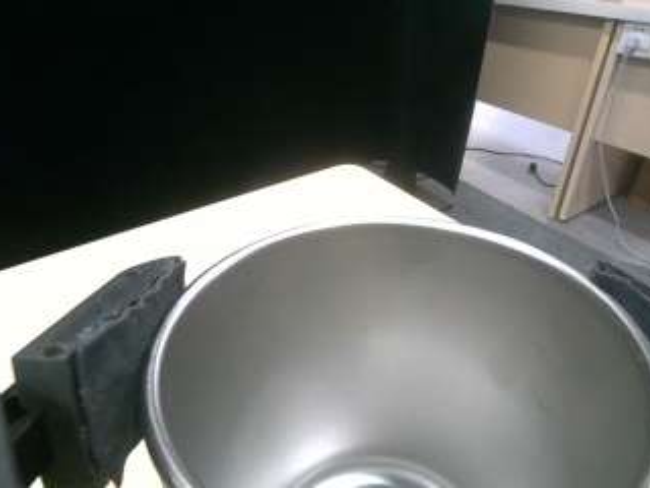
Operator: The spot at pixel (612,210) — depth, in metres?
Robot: Somewhere near 1.652 metres.
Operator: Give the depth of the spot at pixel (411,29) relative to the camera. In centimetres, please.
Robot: Looks like 117.8 centimetres.
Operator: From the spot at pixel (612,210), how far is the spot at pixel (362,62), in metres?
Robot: It's about 1.185 metres.
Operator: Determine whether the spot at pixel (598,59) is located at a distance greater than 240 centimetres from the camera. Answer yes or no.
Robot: No.
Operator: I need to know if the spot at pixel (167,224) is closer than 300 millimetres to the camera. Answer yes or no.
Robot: No.
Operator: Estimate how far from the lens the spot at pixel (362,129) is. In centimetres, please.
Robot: It's about 124.1 centimetres away.
